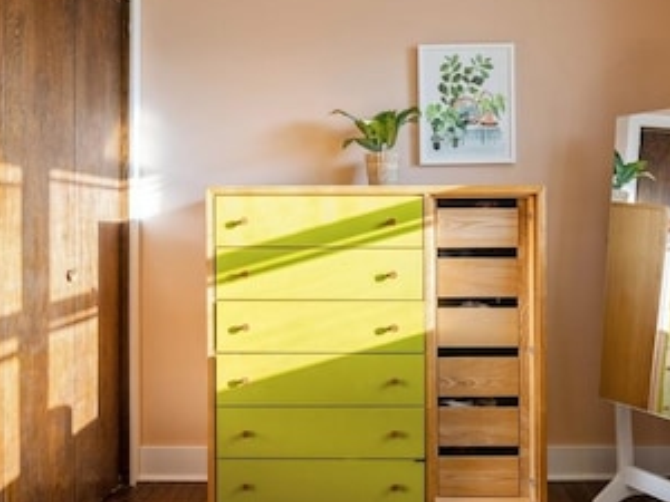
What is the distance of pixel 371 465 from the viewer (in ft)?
7.82

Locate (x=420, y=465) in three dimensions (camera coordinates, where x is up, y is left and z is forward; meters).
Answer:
(-0.80, -0.33, 2.37)

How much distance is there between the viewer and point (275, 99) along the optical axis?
2803mm

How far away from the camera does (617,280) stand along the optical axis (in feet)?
8.30

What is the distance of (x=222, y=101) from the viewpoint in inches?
111

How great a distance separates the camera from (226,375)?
93.8 inches

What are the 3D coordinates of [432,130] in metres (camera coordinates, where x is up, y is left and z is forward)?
(0.55, -0.44, 2.77)

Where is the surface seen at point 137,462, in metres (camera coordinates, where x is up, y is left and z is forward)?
(-0.95, 0.88, 2.87)

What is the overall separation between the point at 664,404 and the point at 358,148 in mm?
1615

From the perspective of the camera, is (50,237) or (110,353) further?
(110,353)

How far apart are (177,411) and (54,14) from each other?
68.1 inches

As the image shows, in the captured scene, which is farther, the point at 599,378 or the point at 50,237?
the point at 599,378

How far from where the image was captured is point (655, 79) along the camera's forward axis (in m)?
2.77

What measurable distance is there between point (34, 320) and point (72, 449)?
1.93 ft

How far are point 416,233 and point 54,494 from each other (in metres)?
1.56

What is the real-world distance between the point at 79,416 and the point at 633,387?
2.13 m

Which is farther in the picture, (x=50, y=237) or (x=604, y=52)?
(x=604, y=52)

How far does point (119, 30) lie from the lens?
2.72 meters

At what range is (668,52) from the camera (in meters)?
2.76

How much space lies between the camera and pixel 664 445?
283 cm

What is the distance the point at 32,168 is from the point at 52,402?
2.59ft
